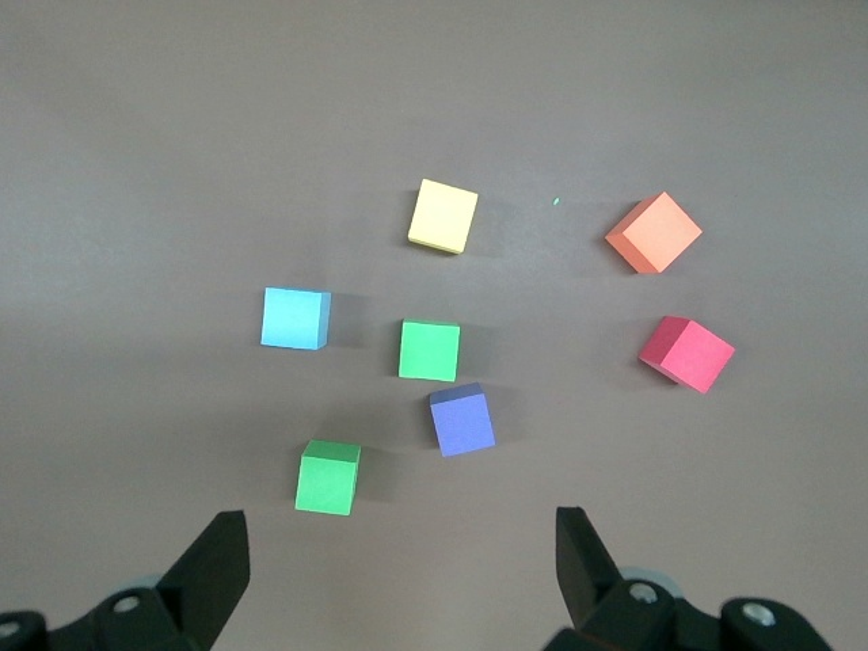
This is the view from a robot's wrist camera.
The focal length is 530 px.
Input: If the camera image were accidentally flipped horizontally once, which side of the gripper would the green block at pixel (x=330, y=464) be on, left or right?
Output: right
Input: If pixel rows were numbered from the bottom of the photo upward, which of the blue foam cube at pixel (x=296, y=312) or the green block at pixel (x=330, y=464) would sit on a lower-numbered row?
Output: the green block
